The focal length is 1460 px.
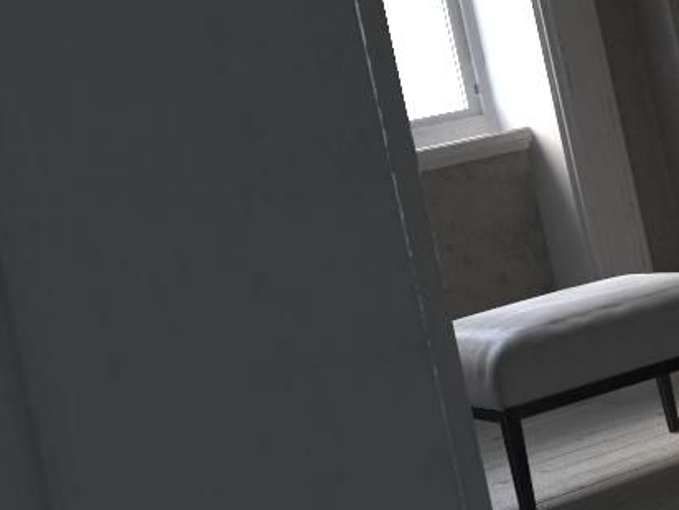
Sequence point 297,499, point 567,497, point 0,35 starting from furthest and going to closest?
point 567,497, point 297,499, point 0,35

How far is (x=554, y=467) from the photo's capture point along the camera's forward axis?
3.96m

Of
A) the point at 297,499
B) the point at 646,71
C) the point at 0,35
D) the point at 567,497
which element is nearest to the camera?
the point at 0,35

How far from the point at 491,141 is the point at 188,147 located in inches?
162

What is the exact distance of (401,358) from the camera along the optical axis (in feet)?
2.04

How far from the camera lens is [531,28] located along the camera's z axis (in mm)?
4585

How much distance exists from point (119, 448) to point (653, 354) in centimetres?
291

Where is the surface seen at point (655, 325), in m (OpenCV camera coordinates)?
(0.72, 0.16, 3.38)

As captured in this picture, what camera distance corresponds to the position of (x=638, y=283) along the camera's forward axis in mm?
3598

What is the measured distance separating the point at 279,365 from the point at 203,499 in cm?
6

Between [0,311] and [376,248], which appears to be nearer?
[0,311]

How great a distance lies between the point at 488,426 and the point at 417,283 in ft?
13.4

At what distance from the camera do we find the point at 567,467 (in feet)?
12.9

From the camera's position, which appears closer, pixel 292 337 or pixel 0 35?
pixel 0 35

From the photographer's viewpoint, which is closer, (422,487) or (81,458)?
(81,458)

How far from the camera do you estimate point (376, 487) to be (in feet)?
2.02

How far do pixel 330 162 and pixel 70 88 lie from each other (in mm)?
113

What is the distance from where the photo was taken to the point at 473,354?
334 cm

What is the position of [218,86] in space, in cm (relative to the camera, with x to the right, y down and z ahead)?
(-5, -7, 59)

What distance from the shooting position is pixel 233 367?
23.3 inches

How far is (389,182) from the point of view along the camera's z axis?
622mm

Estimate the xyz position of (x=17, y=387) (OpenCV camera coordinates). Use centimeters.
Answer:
(-13, 5, 57)

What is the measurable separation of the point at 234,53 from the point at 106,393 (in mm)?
146
